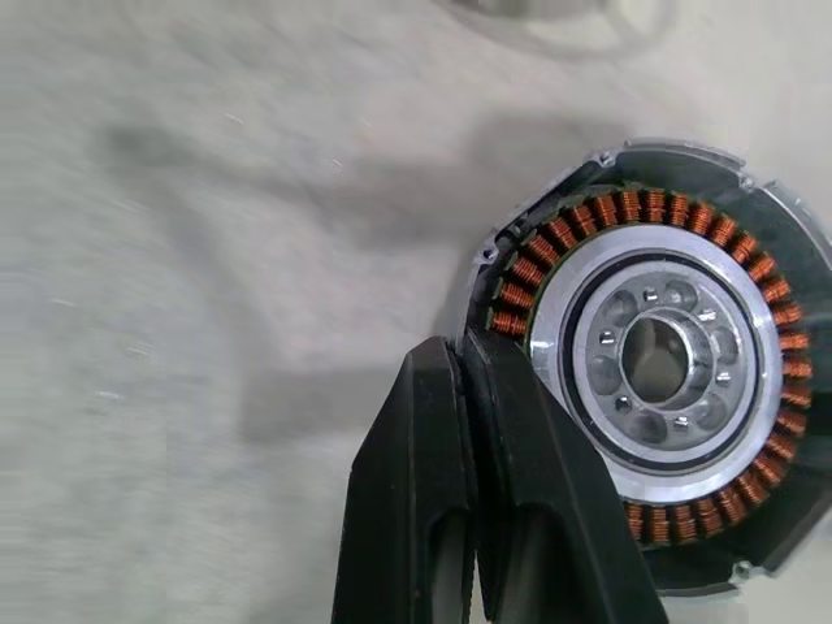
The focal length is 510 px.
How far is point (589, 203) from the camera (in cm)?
11.7
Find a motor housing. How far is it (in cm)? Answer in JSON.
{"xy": [650, 352], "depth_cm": 11.7}
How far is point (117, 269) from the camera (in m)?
0.120
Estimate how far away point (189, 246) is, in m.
0.125
